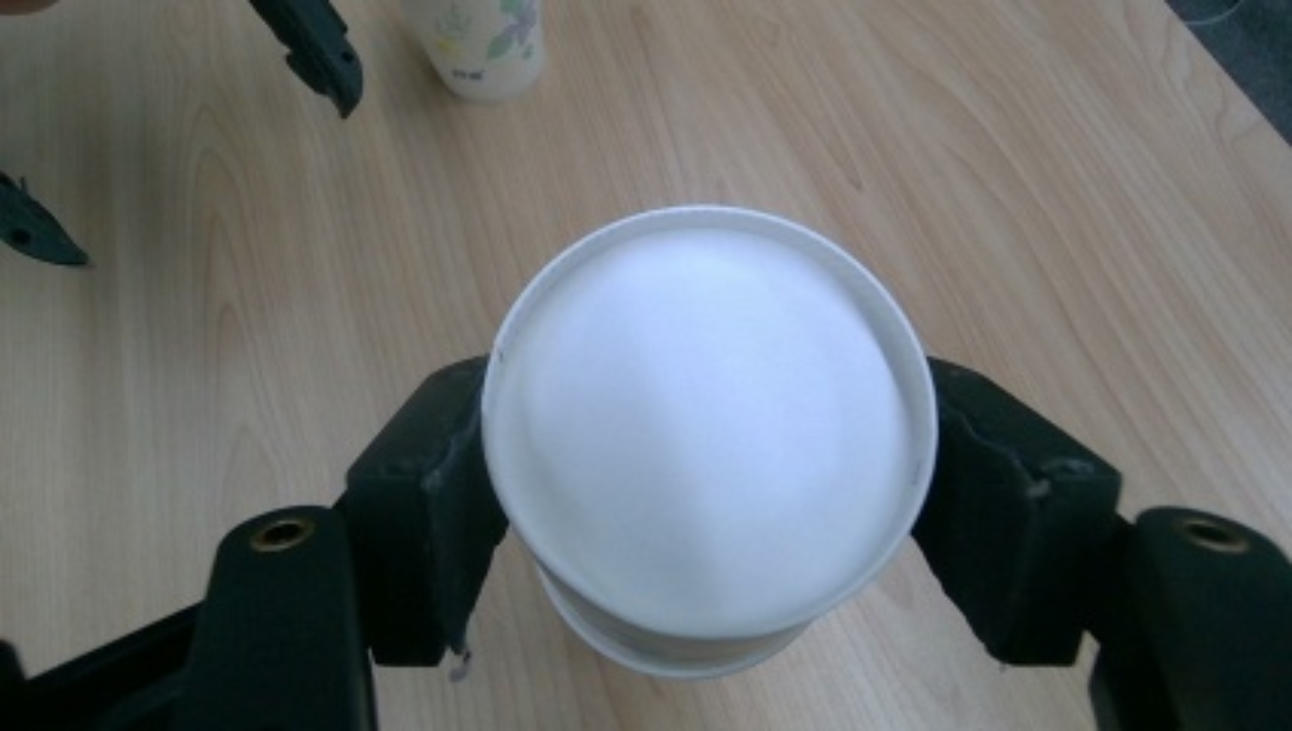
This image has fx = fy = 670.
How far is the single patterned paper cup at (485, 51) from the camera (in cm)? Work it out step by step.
Real size ≈ 5.4 cm
Edge pixels: (425, 51), (543, 51)
Apparent size = 543 - 425 = 118 px
Depth = focal length · real size / apparent size = 670 · 5.4 / 118 = 30.7 cm
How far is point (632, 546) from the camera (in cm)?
7.8
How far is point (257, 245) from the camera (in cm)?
29.9
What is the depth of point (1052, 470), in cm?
6.8
